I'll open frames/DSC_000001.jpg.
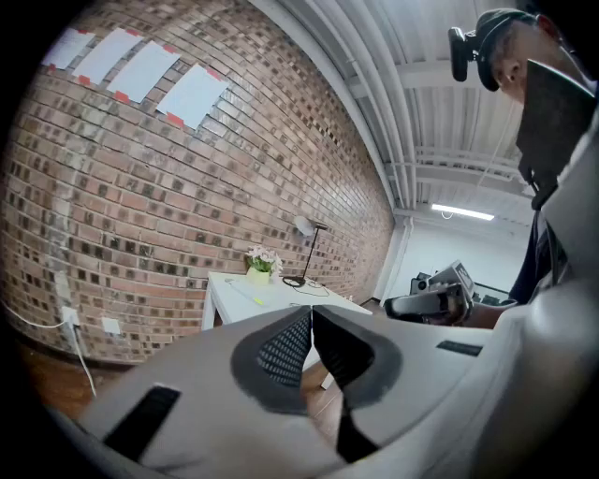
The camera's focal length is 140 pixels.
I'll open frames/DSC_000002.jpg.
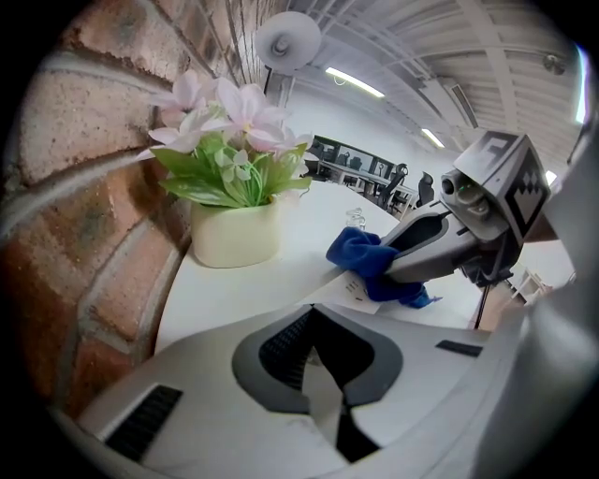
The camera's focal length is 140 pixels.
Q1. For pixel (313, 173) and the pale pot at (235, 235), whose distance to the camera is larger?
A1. Pixel (313, 173).

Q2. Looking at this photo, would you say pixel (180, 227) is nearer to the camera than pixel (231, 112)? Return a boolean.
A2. False

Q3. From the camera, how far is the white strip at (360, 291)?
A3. 0.15 m.

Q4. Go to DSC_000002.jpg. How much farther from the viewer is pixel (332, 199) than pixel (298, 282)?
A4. 0.33 m.

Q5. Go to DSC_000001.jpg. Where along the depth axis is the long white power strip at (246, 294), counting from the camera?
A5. 0.56 m.

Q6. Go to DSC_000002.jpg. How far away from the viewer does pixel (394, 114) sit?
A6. 2.92 m.

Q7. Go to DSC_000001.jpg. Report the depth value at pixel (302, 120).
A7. 0.78 m.

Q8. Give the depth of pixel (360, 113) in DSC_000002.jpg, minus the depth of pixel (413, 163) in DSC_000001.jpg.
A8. 1.36 m.

